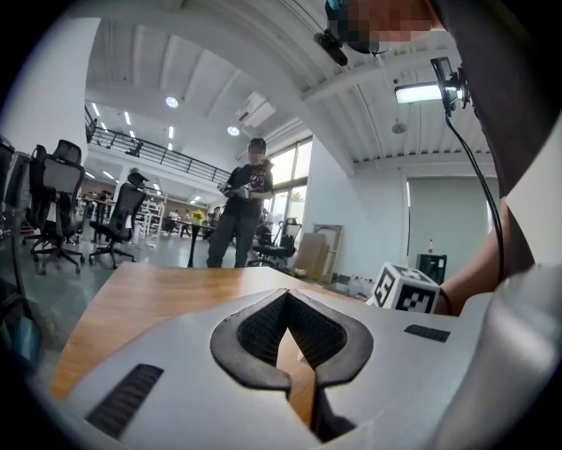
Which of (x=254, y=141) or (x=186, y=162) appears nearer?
(x=254, y=141)

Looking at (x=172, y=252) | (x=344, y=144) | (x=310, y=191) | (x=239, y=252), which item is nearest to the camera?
(x=239, y=252)

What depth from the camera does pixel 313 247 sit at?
9.159 feet

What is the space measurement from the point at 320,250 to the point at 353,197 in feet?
4.325

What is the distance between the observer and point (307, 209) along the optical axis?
128.67 inches

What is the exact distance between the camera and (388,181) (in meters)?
2.096

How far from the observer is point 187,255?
2.524 meters

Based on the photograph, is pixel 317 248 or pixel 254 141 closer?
pixel 254 141

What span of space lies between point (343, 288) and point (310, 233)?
134.8 cm

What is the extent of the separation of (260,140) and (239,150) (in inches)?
206.71

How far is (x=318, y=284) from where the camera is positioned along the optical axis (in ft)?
7.524

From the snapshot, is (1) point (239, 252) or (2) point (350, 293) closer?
(1) point (239, 252)

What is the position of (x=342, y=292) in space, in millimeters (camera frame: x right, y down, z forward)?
(1183, 1304, 2288)

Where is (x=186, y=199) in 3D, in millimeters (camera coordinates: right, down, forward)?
(-4469, -1212, 5545)

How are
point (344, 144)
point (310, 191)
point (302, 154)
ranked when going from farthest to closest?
1. point (302, 154)
2. point (310, 191)
3. point (344, 144)

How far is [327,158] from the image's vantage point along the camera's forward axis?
10.117 ft

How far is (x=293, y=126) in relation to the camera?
3534 millimetres

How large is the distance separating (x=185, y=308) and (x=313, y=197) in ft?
10.631

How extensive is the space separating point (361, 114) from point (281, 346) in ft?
7.890

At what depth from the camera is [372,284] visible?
6.616 feet

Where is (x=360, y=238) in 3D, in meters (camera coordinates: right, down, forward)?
(1.545, 0.259, 2.347)

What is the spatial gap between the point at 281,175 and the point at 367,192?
115.89 inches

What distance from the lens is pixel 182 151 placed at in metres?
4.151
